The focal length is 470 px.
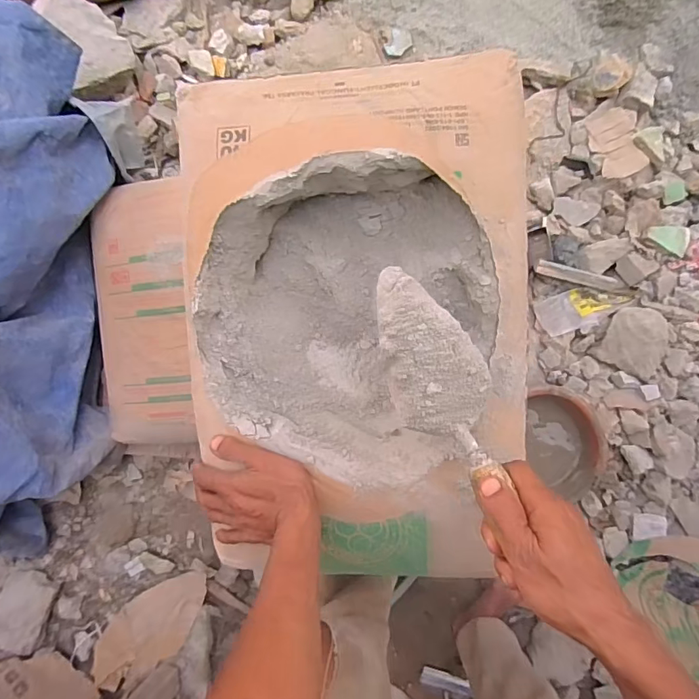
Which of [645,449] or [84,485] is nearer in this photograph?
[645,449]

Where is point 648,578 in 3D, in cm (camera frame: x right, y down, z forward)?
(70.4, 53.8, 106.5)

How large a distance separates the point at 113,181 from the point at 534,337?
1.022 meters

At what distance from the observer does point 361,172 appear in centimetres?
47.2

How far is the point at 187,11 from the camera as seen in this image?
1300mm

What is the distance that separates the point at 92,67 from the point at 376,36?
72.0 centimetres

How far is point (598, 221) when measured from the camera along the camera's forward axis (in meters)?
1.152

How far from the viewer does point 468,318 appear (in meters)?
0.525

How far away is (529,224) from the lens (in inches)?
45.53

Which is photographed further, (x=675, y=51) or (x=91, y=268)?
(x=675, y=51)

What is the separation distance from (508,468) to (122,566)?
46.55 inches

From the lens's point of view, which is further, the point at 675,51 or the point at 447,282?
the point at 675,51

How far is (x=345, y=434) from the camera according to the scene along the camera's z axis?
0.533 metres

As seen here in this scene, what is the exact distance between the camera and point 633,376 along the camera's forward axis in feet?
3.476

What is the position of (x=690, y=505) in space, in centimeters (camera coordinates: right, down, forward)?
(79.1, 36.1, 104.8)

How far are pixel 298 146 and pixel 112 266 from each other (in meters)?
0.696

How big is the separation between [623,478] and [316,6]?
4.870 ft

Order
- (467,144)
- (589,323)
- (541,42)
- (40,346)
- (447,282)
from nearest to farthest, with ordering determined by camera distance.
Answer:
(467,144) < (447,282) < (40,346) < (589,323) < (541,42)

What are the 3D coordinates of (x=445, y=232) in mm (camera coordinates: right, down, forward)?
(108, -132, 519)

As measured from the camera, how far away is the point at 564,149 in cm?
122.4

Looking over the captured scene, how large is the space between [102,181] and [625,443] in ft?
4.266

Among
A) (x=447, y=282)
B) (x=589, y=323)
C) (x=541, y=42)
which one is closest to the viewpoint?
(x=447, y=282)

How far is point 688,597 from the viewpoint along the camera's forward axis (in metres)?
1.046
